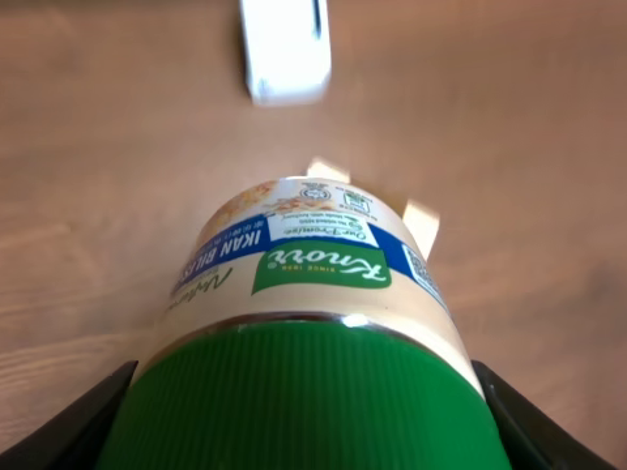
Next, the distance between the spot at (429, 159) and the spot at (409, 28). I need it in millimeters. 179
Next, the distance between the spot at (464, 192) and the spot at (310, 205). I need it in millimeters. 484
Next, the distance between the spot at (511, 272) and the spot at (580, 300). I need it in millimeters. 101
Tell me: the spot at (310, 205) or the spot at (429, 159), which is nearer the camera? spot at (310, 205)
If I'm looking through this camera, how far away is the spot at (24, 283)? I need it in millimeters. 410
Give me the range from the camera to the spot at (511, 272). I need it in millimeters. 540
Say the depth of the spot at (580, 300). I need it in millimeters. 556
